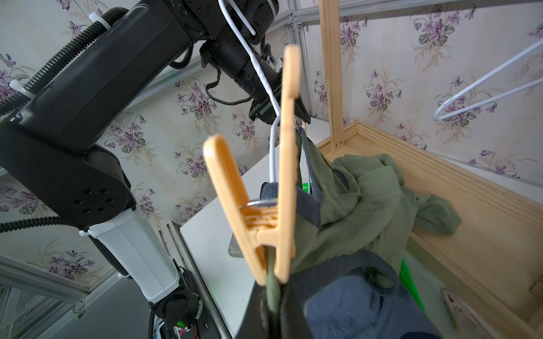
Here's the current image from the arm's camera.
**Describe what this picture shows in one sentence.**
A gripper with yellow-orange fingers and a black and white robot arm are near green and dark blue fabric on a white surface, with a wooden frame and floral wallpaper behind.

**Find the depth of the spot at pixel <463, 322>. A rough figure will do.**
around 0.33 m

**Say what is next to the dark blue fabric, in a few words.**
The olive green fabric

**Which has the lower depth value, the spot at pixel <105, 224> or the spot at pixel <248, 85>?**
the spot at pixel <105, 224>

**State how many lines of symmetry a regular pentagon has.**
A regular pentagon has five lines of symmetry.

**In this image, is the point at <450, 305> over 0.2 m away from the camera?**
yep

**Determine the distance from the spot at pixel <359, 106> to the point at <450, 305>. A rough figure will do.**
around 0.59 m

